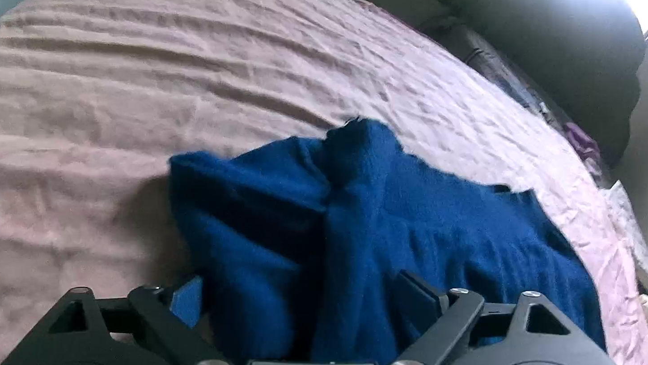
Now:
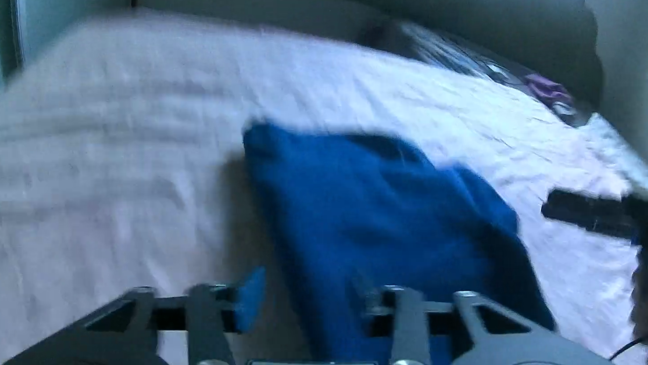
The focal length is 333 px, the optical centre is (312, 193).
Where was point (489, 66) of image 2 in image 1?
[540, 103]
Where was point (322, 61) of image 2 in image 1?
[428, 61]
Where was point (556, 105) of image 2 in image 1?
[588, 161]
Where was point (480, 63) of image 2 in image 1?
[534, 98]
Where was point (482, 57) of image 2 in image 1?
[534, 92]
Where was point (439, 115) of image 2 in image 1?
[521, 157]
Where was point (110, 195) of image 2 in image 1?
hidden
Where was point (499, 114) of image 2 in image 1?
[557, 166]
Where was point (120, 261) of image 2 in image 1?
hidden
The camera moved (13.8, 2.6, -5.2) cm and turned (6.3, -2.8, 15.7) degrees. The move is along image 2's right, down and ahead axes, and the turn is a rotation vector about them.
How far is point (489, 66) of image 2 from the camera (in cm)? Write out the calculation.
In image 1: (540, 103)
Lens distortion: too large to triangulate
Estimated depth ≈ 108.7 cm
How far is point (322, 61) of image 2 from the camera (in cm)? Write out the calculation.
In image 1: (428, 61)
Lens distortion: too large to triangulate
Estimated depth ≈ 55.9 cm
